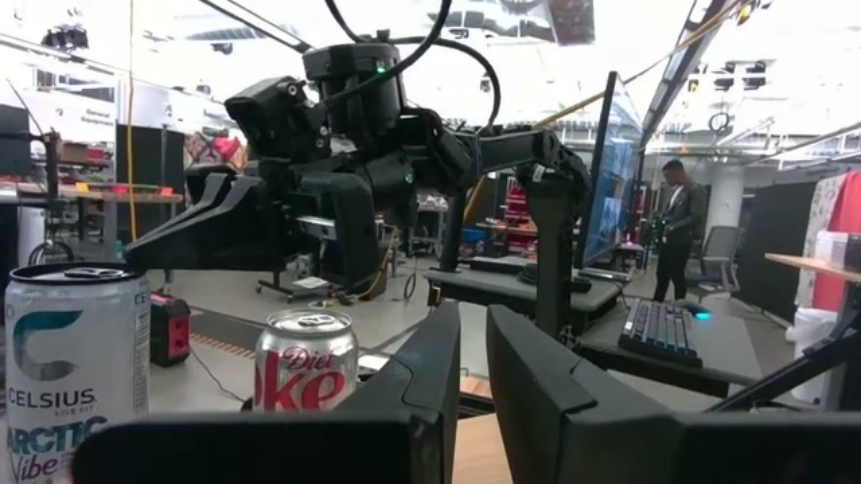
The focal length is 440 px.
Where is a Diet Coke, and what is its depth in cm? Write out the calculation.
Pixel: (306, 362)
Opposite edges: (254, 359), (358, 359)
Apparent span = 358 - 254 = 104 px
Actual span: about 6.3 cm
Depth = focal length * actual span / apparent span = 440 * 6.3 / 104 = 26.7 cm
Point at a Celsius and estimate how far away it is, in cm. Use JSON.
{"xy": [74, 355], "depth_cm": 19.3}
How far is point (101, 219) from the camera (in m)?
3.700
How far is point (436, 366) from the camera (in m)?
0.071
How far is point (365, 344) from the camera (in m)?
3.409
